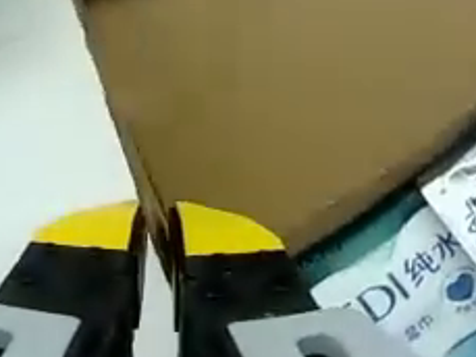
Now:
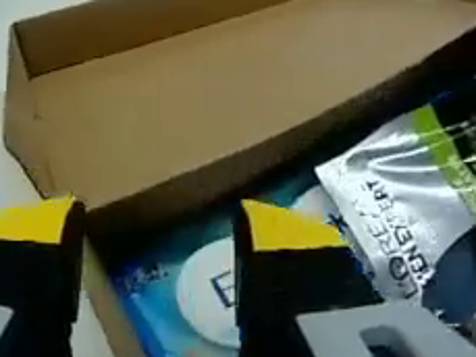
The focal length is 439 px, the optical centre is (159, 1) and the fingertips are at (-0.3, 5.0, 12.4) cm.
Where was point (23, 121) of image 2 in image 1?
[127, 148]
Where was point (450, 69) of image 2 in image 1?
out of view
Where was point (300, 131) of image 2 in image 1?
[411, 159]
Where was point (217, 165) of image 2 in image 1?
[339, 201]
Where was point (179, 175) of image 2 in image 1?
[308, 213]
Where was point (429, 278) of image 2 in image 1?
out of view
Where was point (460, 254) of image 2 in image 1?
out of view
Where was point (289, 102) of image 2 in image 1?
[398, 127]
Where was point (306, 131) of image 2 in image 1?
[416, 158]
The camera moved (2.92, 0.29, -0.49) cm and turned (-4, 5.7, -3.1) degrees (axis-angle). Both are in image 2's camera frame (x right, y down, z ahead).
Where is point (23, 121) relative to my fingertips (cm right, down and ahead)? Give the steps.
Same point in image 1: (127, 148)
Lens distortion: too large to triangulate
Estimated depth ≈ 18.2 cm
Right of the camera ≈ -6.0 cm
Down from the camera ≈ 5.3 cm
Offset = (right, down, depth) − fingertips = (-6.0, 5.3, 18.2) − (-0.3, 5.0, 12.4) = (-5.7, 0.3, 5.8) cm
If I closed now, would that point be between the fingertips? no
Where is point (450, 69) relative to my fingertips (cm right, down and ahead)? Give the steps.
Same point in image 1: out of view, so can't triangulate
Estimated depth ≈ 23.0 cm
Right of the camera ≈ 18.3 cm
Down from the camera ≈ 4.2 cm
Offset = (right, down, depth) − fingertips = (18.3, 4.2, 23.0) − (-0.3, 5.0, 12.4) = (18.6, -0.8, 10.6) cm
If I closed now, would that point be between the fingertips? no
